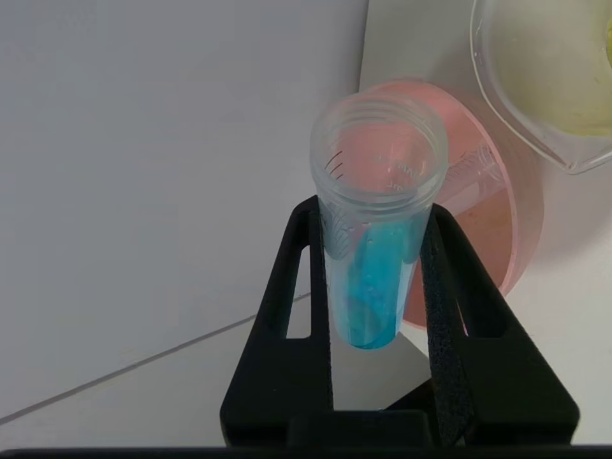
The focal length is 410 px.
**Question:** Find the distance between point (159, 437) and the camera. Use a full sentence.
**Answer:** The distance from the camera to point (159, 437) comes out to 39.1 cm.

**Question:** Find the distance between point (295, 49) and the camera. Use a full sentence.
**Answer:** The distance from the camera to point (295, 49) comes out to 30.1 cm.

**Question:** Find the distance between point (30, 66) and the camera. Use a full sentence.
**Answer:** The distance from the camera to point (30, 66) comes out to 22.0 cm.

